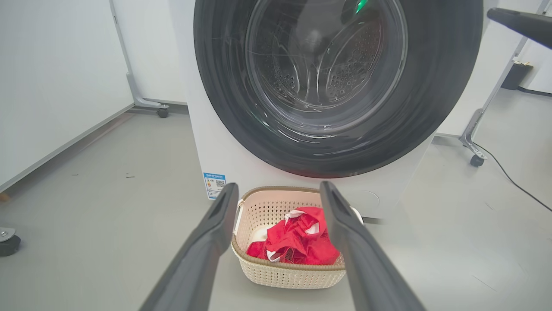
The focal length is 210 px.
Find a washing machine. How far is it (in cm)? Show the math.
Pixel: (343, 92)
Endpoints: (188, 109), (451, 109)
Span in the image = 451 - 188 = 263 px
Actual span ~ 55.8 cm
Depth = focal length * actual span / span in the image = 210 * 55.8 / 263 = 44.6 cm
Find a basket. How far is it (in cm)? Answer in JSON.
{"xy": [267, 202], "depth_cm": 55.3}
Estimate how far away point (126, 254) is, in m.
0.463
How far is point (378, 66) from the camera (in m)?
0.428
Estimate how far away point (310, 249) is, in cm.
46.8
